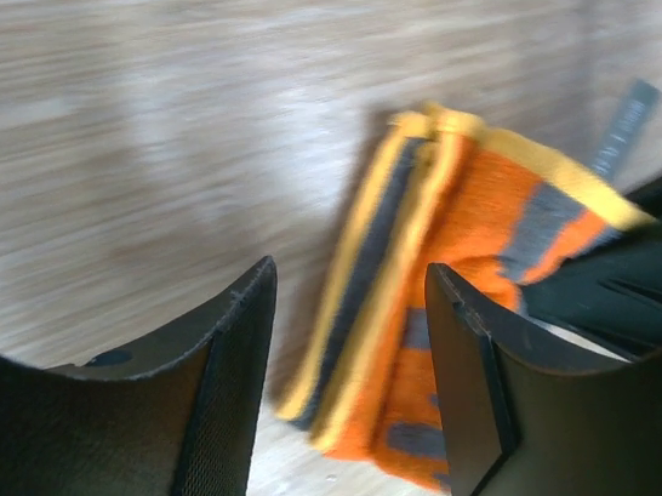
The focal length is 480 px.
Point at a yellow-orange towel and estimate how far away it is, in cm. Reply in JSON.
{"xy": [475, 198], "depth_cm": 15.8}
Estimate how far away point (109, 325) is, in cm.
13.4
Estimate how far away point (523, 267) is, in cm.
15.8
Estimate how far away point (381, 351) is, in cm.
16.3
